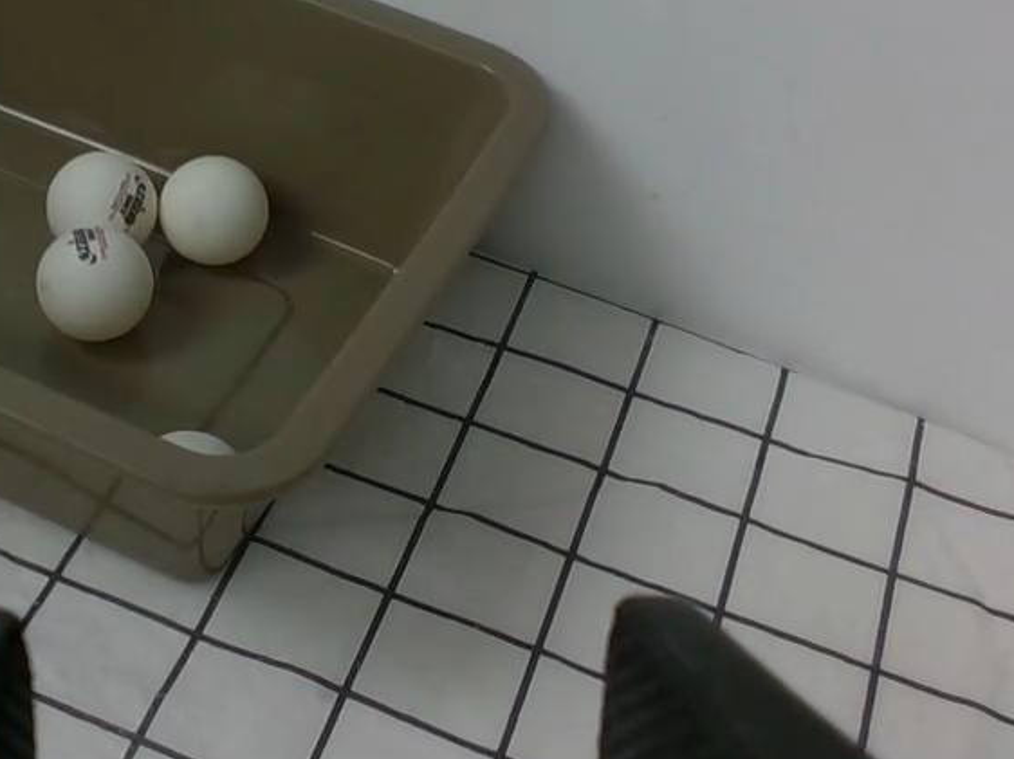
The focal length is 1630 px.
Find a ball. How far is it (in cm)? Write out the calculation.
Position in the image: (94, 278)
Edge pixels: (53, 324), (135, 242)
Size in the image = √((135 − 53)² + (324 − 242)²) = 116 px
Real size ≈ 3.9 cm
Depth = focal length × real size ÷ size in the image = 1630 × 3.9 ÷ 116 = 54.8 cm
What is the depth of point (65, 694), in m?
0.468
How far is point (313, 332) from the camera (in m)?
0.581
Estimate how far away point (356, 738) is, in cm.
46.6
